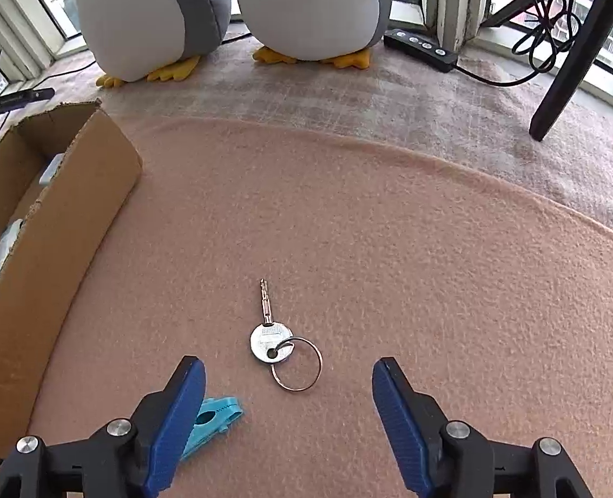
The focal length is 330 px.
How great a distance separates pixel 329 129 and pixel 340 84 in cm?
5.3

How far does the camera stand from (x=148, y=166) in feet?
0.735

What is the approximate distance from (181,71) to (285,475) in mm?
336

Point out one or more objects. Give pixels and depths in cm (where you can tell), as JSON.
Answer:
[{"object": "ring", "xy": [281, 344]}, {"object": "black tripod", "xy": [600, 8]}, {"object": "turquoise clip", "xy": [213, 417], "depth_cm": 12.9}, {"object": "power strip", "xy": [421, 44], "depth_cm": 24.3}]

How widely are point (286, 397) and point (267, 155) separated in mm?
145

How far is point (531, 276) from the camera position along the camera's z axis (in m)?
0.149

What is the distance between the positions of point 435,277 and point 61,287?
0.215 meters

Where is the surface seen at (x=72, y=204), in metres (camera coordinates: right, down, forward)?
(-0.136, -0.029, 0.161)

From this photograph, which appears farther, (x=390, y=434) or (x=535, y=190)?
(x=535, y=190)

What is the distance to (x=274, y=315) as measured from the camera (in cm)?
16.0

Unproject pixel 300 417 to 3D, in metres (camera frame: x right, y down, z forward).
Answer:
(-0.002, 0.075, 0.136)

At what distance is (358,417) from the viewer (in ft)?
0.435

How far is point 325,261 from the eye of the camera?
169 millimetres

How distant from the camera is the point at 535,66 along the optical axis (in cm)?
21.5

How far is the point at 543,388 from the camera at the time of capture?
12.3 centimetres

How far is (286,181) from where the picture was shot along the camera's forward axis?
19.6cm

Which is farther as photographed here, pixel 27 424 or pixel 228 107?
pixel 228 107

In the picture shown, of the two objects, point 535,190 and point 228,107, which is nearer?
point 535,190
